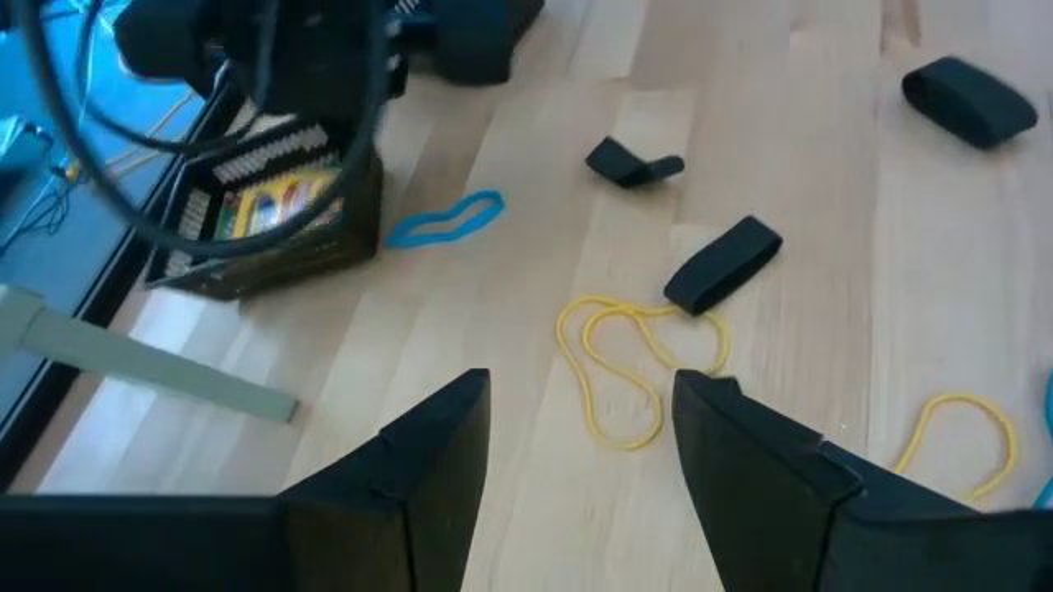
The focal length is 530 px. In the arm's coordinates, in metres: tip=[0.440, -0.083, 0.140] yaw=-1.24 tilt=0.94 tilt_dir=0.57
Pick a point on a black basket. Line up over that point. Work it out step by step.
Black basket: pixel (301, 145)
Going straight down, the gripper lands at: (662, 513)
Offset right in the image ~ -0.207 m
Offset up in the image ~ 0.243 m
Image right, in the arm's axes = (cos(yaw), sin(yaw)) = (cos(-1.24), sin(-1.24)) = (0.325, -0.946)
Image up, in the arm's axes = (-sin(yaw), cos(yaw)) = (0.946, 0.325)
Move = offset right * image right + offset up * image up = -0.207 * (0.325, -0.946) + 0.243 * (0.946, 0.325) = (0.163, 0.275) m
New position = tip + move = (0.440, -0.083) + (0.163, 0.275) = (0.603, 0.192) m
Length of the move = sqrt(0.163**2 + 0.275**2) = 0.320 m
Lined up already (within 0.02 m)? 0.320 >= 0.02, so no
